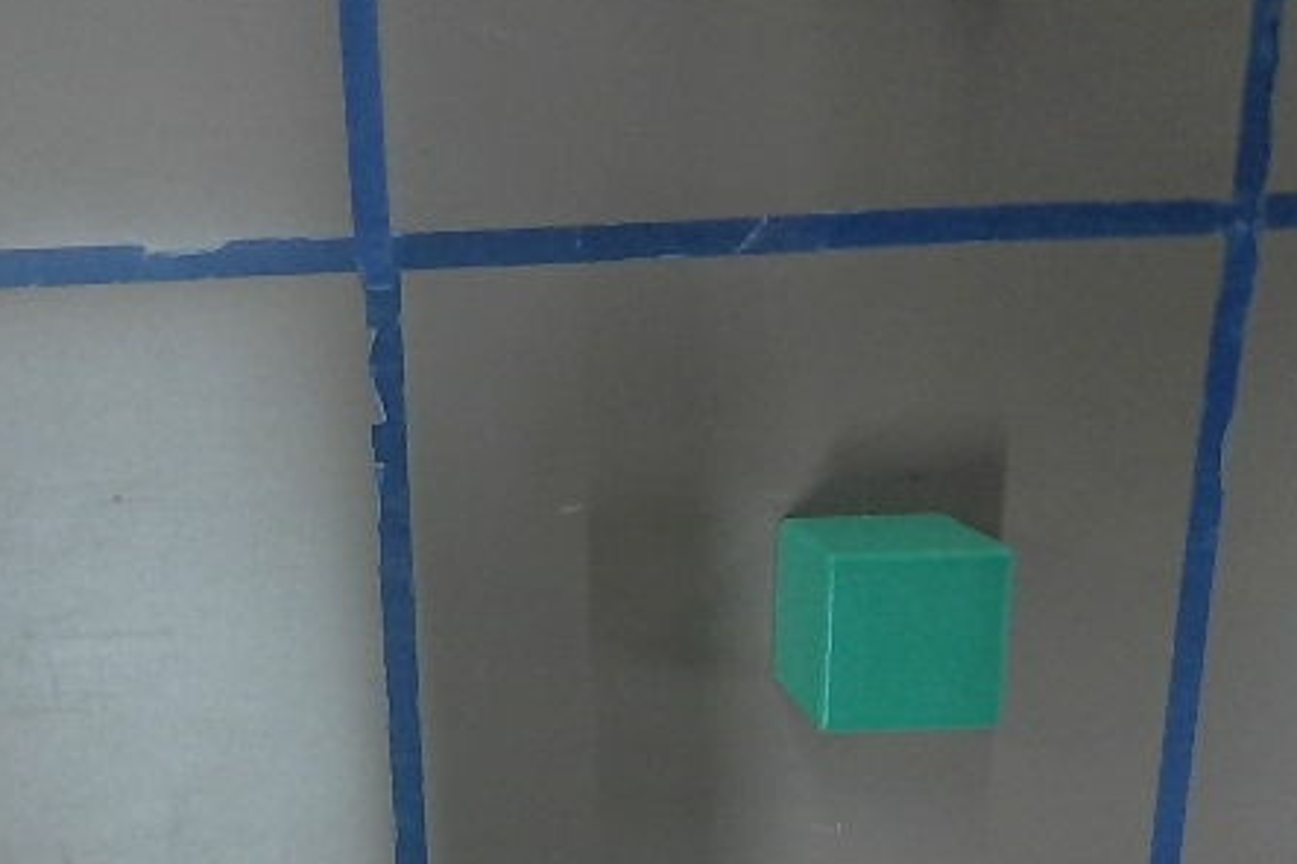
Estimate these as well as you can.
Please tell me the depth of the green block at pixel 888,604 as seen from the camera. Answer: Roughly 36.3 centimetres from the viewpoint.
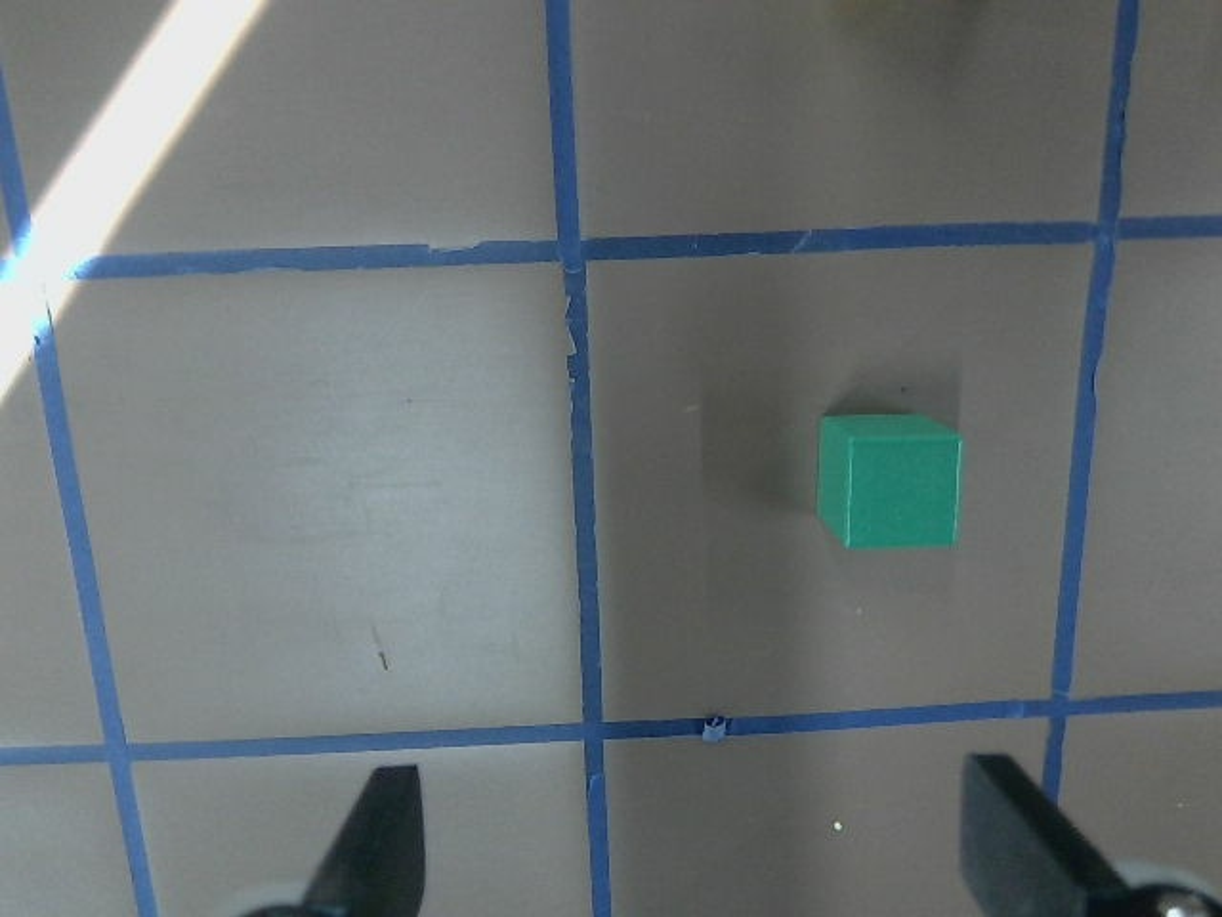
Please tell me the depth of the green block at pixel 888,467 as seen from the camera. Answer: Roughly 38.4 centimetres from the viewpoint.
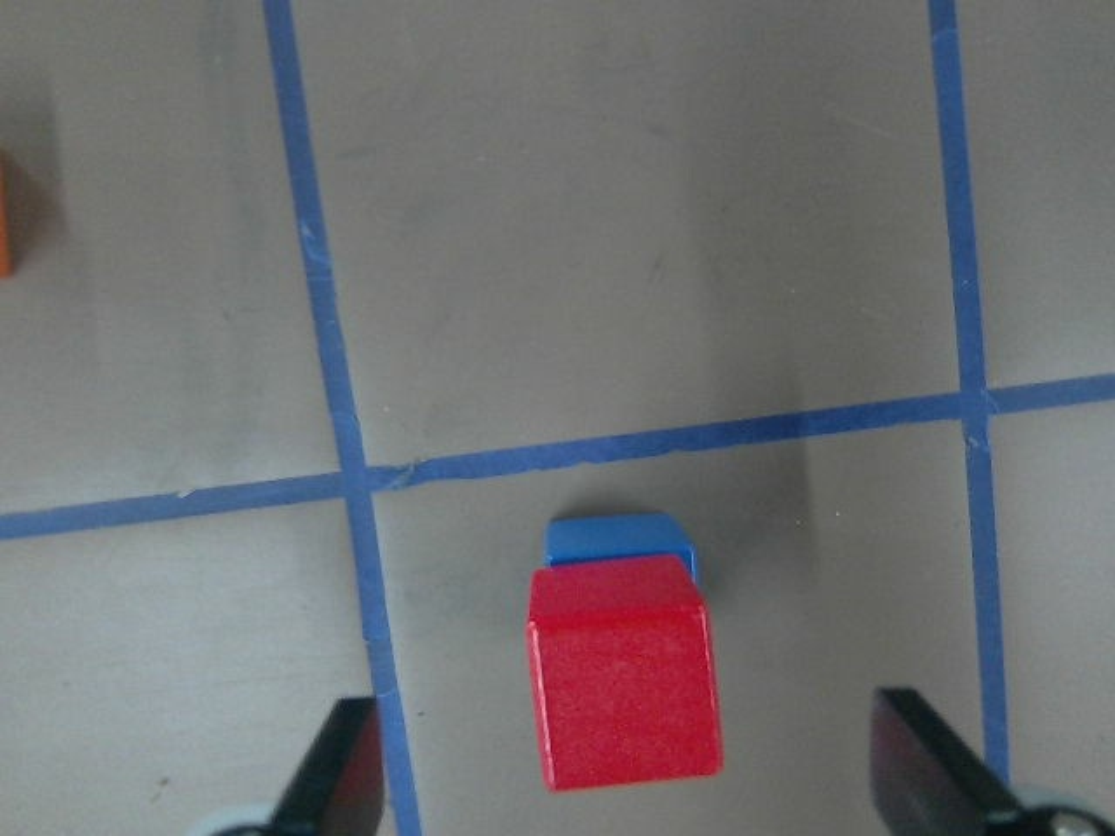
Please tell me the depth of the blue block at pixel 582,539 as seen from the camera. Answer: Roughly 27.9 centimetres from the viewpoint.
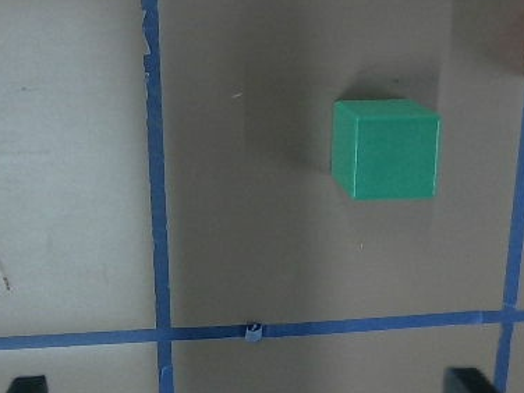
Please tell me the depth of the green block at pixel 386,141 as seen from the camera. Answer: Roughly 37.1 centimetres from the viewpoint.
